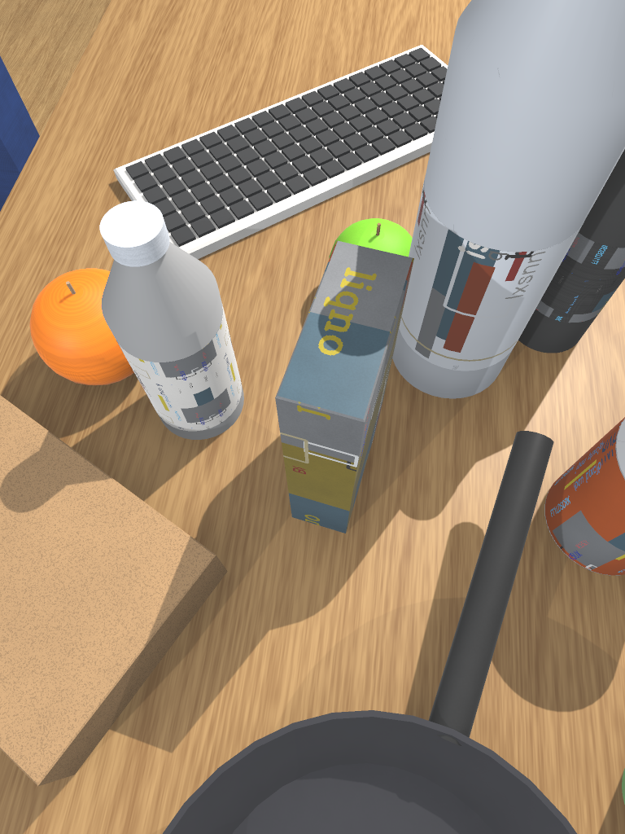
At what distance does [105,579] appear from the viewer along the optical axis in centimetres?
31.7

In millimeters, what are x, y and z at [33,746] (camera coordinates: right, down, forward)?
(-140, 165, 280)

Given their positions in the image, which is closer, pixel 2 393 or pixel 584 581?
pixel 584 581

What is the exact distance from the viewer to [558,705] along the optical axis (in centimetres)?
32.9

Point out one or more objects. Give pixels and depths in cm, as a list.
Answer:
- box [339, 381]: 23.2 cm
- keyboard [291, 153]: 52.0 cm

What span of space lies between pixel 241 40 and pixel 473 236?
1.663 feet

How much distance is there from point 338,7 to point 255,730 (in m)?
0.744

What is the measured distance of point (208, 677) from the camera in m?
0.337

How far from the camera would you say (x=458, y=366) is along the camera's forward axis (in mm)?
382

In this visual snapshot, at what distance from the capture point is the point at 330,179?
508 millimetres

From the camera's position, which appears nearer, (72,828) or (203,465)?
(72,828)

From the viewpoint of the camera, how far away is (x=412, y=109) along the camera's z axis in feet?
1.795

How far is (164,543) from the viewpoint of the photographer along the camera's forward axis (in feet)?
1.068

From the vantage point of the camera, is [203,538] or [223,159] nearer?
[203,538]

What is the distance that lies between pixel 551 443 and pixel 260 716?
0.234m

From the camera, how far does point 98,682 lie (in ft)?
0.961

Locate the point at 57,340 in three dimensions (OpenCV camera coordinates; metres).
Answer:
(-0.168, -0.051, 0.369)

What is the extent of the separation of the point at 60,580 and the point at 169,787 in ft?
0.428
